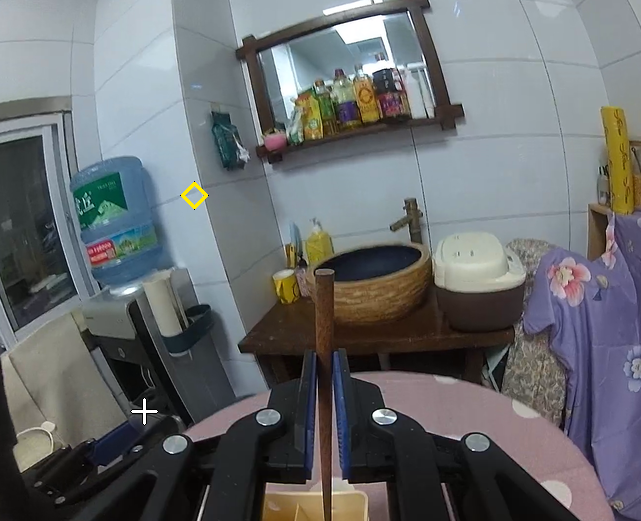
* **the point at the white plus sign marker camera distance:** 84 centimetres.
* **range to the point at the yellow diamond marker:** 84 centimetres.
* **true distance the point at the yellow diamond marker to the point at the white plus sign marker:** 77 centimetres.
